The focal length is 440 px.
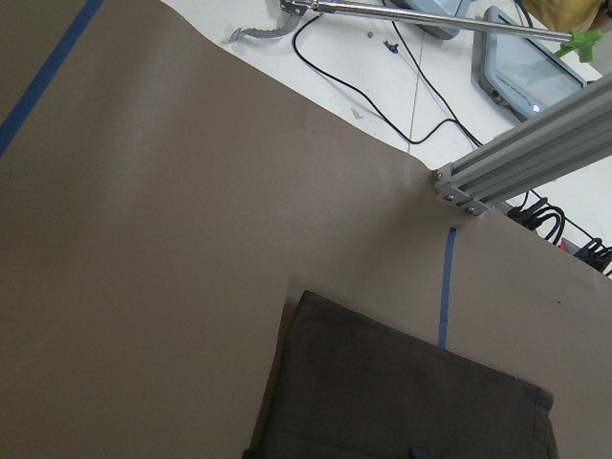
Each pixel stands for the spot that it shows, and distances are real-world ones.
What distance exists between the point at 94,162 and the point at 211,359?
16.5 centimetres

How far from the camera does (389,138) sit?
0.646m

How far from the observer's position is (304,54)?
2.015ft

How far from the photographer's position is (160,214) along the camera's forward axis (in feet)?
1.093

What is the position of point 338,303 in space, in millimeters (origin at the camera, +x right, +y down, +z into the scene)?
(28, 62, 388)

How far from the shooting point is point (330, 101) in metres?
0.609

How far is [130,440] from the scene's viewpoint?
0.278 metres

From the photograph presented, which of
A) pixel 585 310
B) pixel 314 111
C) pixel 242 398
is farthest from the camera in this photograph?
pixel 585 310

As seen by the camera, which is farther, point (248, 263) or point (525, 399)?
point (525, 399)

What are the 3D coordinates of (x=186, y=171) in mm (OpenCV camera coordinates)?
(-95, -48, 355)

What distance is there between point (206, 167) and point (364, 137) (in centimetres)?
18.3

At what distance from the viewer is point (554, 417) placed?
480mm

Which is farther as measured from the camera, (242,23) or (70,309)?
(242,23)

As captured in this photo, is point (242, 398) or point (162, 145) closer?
point (242, 398)

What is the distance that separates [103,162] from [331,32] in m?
0.450

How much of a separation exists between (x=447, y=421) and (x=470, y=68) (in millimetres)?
648

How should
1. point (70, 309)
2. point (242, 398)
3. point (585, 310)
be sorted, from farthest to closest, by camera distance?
point (585, 310)
point (242, 398)
point (70, 309)

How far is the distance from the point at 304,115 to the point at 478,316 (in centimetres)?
27.6

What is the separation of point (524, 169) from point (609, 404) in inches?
13.11

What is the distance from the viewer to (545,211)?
2.343ft

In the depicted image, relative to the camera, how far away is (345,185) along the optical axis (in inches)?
17.07

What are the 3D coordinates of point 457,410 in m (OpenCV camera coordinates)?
(0.141, 0.167, 0.415)

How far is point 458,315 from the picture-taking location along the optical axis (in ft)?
1.496
